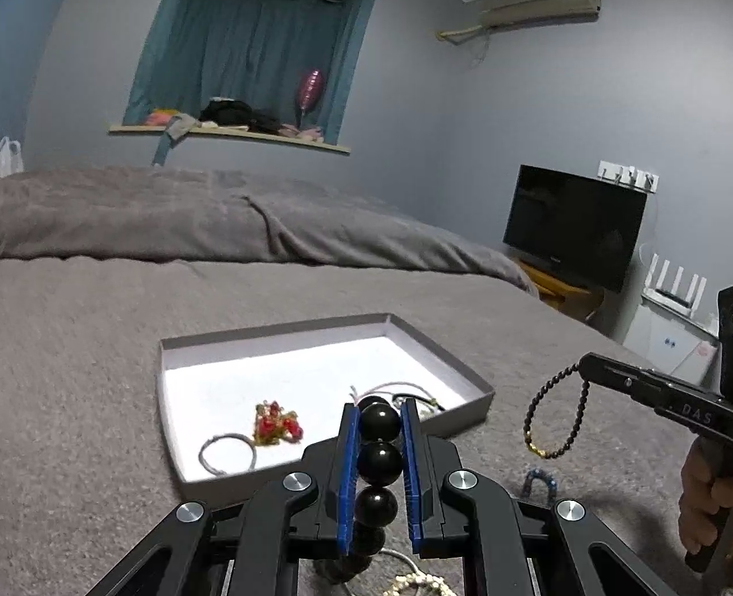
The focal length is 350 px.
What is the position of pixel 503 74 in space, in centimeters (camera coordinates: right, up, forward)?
(89.8, 155.0, 192.7)

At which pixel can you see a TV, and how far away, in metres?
(573, 224), 1.383 metres

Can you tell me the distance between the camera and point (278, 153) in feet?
7.012

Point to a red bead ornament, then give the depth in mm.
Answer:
(277, 423), 268 mm

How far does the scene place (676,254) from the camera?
1.052 m

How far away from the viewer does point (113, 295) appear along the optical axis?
450 millimetres

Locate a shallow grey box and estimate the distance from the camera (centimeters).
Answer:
[473, 384], 35.5 centimeters

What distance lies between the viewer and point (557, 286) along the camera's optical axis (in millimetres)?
1294

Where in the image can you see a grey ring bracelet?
(227,453)

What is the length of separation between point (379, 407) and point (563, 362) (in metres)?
0.498

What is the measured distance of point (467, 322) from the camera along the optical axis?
0.598 meters

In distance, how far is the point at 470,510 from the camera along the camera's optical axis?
0.215ft

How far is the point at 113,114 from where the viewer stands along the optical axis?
1515 mm

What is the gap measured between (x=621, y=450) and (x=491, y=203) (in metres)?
2.031

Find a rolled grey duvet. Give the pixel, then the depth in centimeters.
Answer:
(181, 218), 66.0 centimeters

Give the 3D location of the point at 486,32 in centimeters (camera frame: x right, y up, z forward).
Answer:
(86.6, 204.1, 200.9)

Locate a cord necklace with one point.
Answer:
(410, 393)

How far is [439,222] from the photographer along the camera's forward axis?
2552 millimetres

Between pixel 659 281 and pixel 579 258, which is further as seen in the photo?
pixel 579 258

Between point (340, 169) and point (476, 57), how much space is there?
1.384m

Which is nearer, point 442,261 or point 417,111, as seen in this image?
point 442,261

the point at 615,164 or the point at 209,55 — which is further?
the point at 209,55

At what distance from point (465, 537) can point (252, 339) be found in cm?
34.3
